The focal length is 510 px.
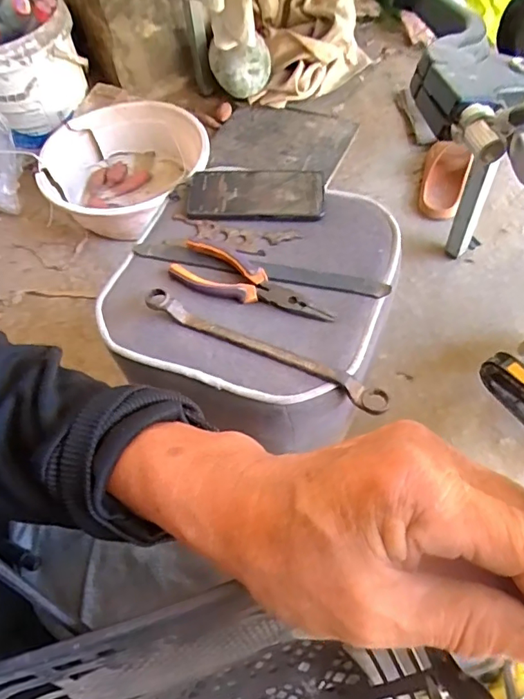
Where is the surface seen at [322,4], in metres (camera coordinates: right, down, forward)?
(0.131, -0.753, 1.108)

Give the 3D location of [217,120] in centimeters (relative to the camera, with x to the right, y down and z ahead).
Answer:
(-10.1, -51.9, 115.0)

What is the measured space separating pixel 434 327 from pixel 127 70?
32.99 inches

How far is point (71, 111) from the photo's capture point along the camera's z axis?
105.2 centimetres

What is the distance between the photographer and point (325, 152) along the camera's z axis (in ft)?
3.482

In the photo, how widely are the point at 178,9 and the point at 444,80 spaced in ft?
3.467

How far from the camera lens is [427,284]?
940mm

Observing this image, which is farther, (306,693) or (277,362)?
(277,362)

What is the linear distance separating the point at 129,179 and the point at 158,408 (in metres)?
0.962

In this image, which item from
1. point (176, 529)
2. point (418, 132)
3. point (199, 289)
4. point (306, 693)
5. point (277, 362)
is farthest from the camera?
point (418, 132)

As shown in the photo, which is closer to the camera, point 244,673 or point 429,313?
point 244,673

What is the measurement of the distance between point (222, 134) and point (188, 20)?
0.226 metres

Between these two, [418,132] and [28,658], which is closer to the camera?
[28,658]

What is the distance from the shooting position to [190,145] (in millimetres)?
1044

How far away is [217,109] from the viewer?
3.853ft

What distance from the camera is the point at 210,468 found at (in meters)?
0.209

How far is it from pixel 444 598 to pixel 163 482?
0.363 feet

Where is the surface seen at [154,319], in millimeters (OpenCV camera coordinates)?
(-115, -32, 539)

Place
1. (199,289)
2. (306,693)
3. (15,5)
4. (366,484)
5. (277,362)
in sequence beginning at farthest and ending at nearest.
1. (15,5)
2. (199,289)
3. (277,362)
4. (306,693)
5. (366,484)

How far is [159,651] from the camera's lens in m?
0.233

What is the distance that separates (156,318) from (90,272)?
1.718ft

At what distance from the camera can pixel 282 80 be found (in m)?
1.116

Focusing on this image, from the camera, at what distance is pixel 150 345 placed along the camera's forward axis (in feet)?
1.720
